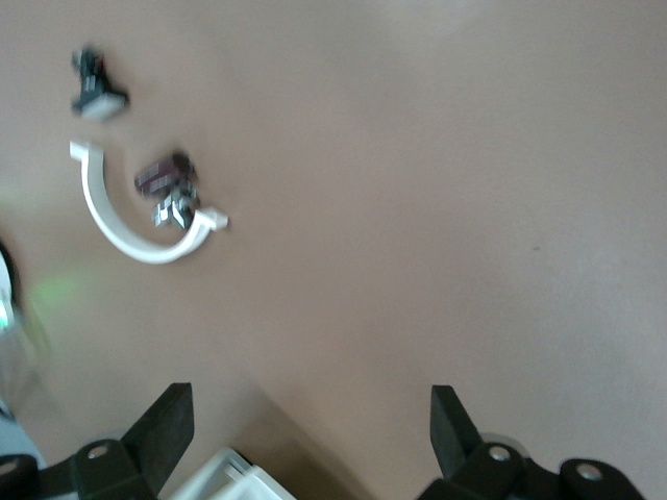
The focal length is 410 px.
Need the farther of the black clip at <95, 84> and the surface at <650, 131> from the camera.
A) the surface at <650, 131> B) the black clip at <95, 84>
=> B
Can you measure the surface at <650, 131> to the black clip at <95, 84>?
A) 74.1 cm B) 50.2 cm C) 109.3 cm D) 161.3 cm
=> B
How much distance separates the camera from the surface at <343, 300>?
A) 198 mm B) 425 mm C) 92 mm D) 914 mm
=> B
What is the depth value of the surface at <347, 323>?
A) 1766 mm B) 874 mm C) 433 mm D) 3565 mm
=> C
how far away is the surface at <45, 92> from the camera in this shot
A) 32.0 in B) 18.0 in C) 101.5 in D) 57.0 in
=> B
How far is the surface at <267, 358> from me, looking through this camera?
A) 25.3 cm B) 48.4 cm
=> B
